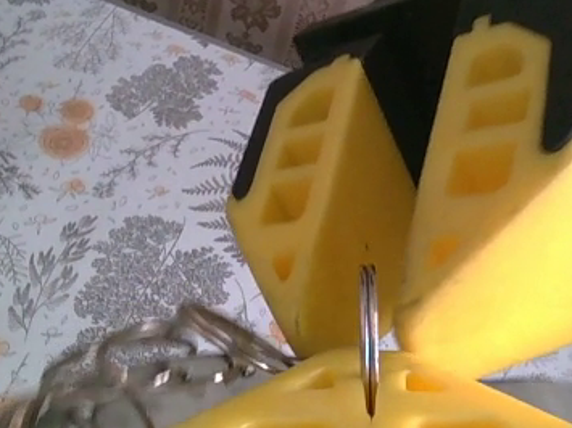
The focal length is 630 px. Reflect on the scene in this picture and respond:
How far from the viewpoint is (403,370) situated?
0.275ft

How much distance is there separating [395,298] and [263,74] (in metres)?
0.591

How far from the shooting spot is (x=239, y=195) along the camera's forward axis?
4.99 inches

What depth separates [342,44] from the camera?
0.147 metres

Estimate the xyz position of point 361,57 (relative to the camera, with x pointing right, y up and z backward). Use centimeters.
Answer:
(1.6, 3.4, -13.2)

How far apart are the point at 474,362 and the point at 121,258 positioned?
1.422 ft

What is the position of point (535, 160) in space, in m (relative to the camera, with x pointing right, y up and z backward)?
(0.036, 0.008, -0.087)

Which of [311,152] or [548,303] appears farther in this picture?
[311,152]

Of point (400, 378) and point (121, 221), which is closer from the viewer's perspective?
point (400, 378)

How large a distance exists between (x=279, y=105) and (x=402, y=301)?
2.46 inches

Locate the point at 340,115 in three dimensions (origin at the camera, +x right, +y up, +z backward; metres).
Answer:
(0.011, 0.020, -0.122)

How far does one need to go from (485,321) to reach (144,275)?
0.425 meters

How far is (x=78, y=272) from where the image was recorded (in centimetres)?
48.2

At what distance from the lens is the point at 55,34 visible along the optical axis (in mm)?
650

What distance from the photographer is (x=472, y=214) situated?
90 millimetres

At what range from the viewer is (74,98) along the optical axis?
596 mm

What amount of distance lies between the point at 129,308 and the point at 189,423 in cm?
41.2

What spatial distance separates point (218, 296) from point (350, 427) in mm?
429

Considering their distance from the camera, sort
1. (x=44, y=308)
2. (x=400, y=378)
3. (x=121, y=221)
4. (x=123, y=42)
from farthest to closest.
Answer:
(x=123, y=42) → (x=121, y=221) → (x=44, y=308) → (x=400, y=378)

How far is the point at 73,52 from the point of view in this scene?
638 mm

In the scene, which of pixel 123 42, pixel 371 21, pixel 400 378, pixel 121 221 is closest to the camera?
pixel 400 378

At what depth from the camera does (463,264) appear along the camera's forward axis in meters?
0.086

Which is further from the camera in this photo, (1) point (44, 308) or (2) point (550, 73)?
(1) point (44, 308)
